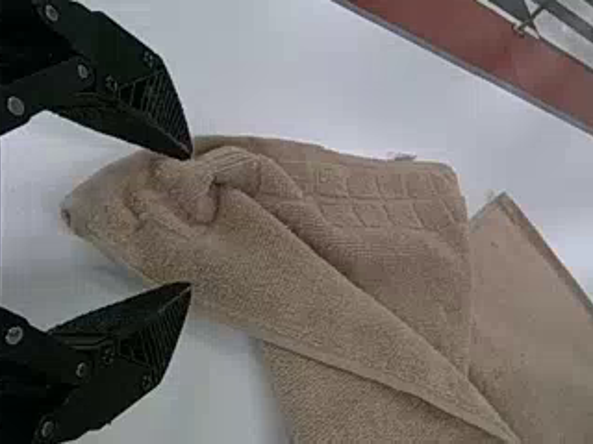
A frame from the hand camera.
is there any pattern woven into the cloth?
yes, part of it has a raised grid of squares.
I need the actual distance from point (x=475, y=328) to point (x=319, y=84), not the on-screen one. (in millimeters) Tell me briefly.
About 239 mm, straight-line.
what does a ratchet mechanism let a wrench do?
turn a fastener one way without repositioning
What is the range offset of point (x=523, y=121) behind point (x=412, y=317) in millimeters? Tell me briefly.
203 mm farther.
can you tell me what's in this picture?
a black two-fingered gripper is reaching toward a crumpled tan towel on a white surface.
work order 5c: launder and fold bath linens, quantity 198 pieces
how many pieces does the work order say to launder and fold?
it says 198 pieces.
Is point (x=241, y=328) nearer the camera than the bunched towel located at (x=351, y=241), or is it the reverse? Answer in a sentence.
The nearer one is point (x=241, y=328).
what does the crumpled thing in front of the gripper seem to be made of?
it looks like soft terry cloth.
